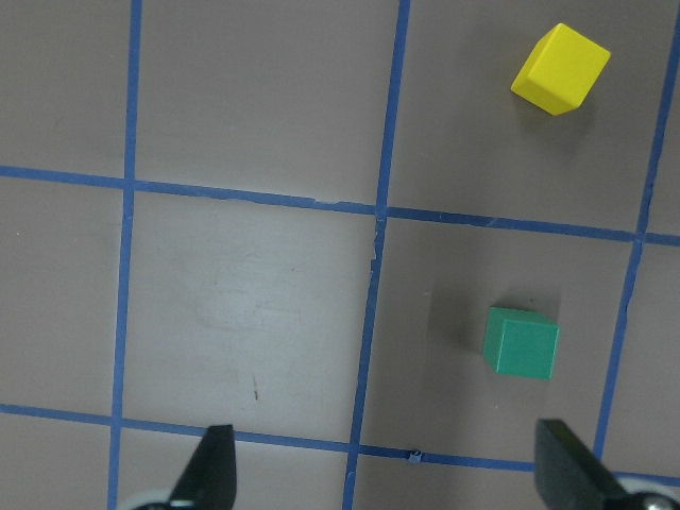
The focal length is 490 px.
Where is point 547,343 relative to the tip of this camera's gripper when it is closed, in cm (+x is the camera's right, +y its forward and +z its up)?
(16.3, 26.1, -1.7)

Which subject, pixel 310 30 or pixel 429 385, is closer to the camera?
pixel 310 30

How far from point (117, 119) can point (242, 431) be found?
322mm

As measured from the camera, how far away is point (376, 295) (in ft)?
1.543

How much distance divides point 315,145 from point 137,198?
174 mm

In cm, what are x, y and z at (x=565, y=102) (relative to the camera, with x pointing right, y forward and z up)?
(18.0, 39.7, 12.5)

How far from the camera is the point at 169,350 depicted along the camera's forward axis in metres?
0.482

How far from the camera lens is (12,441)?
499 mm

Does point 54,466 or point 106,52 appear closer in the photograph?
point 106,52

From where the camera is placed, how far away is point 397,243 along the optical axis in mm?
463

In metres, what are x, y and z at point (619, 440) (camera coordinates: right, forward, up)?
(0.272, 0.483, -0.180)

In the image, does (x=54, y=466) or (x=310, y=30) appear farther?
(x=54, y=466)

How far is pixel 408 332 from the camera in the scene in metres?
0.474

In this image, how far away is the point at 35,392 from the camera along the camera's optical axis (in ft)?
1.613

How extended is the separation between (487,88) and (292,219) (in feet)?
0.696

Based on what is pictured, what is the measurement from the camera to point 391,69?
443mm

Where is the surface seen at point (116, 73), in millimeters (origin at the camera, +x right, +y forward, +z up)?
(-207, 449, 167)

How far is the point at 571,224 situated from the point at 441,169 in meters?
0.131

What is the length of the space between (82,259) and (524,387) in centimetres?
44.4

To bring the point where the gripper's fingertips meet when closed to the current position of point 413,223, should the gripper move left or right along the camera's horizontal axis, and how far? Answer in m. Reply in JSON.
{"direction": "right", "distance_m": 0.054}

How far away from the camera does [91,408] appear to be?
49.2 centimetres

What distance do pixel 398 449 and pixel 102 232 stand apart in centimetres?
35.7

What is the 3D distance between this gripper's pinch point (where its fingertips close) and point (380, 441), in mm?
353

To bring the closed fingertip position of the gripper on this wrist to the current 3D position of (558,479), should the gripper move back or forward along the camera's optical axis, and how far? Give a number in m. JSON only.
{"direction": "back", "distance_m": 0.032}

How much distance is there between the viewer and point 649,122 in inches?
17.45
